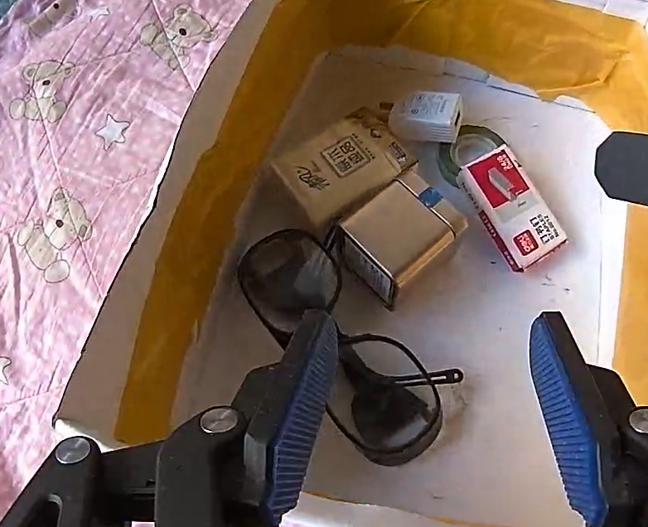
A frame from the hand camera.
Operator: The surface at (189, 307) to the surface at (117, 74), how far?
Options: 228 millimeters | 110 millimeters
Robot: 228 millimeters
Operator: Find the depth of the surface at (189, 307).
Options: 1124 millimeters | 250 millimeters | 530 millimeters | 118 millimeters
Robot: 250 millimeters
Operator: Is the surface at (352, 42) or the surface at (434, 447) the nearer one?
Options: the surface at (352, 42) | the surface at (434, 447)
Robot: the surface at (434, 447)
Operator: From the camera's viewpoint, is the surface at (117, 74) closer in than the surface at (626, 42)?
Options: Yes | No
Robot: No
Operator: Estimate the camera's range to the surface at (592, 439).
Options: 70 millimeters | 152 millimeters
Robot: 70 millimeters
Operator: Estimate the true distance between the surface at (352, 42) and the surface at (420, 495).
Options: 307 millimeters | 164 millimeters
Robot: 307 millimeters
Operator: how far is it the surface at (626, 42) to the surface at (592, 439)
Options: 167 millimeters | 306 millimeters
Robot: 306 millimeters
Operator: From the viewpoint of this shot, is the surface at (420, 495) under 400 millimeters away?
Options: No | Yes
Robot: Yes
